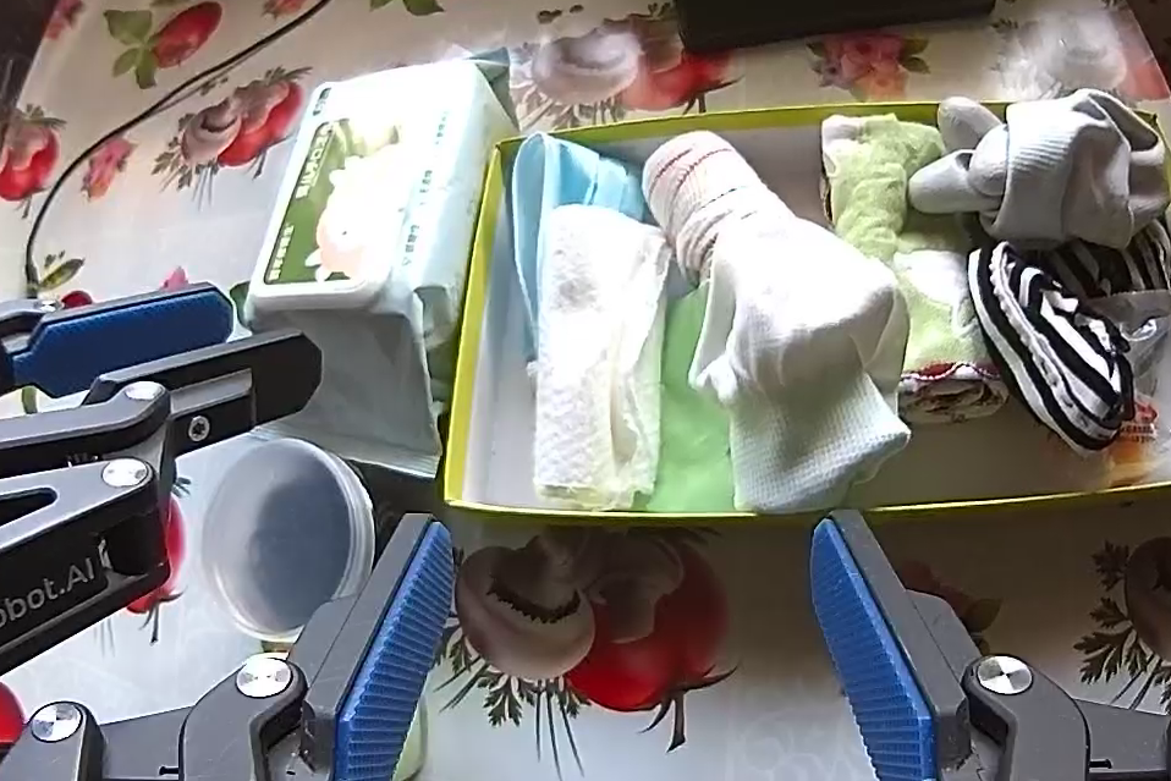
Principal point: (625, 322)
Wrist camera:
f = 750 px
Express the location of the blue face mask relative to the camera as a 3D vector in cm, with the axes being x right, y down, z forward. (-3.4, -5.5, 27.9)
